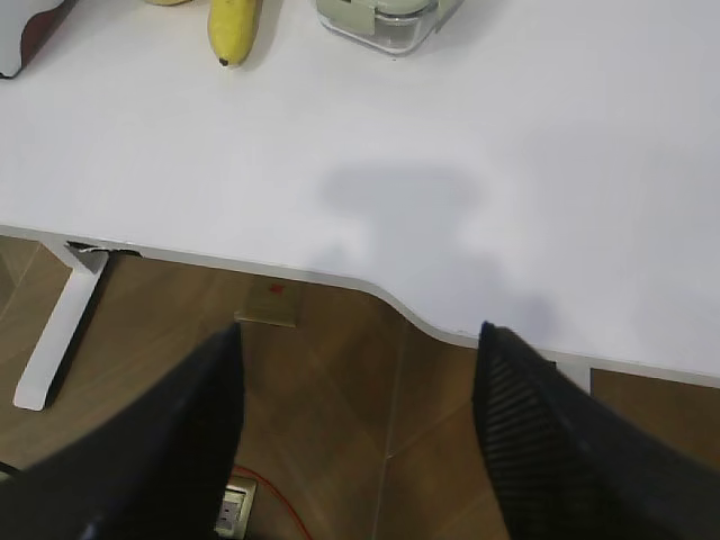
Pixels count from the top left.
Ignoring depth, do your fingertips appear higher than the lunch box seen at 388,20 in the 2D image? No.
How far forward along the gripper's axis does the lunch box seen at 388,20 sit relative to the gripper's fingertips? 29.1 centimeters.
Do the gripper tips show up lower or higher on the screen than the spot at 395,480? Higher.
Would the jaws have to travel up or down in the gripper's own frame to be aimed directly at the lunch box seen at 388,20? Up.
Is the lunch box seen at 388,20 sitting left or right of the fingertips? Right.
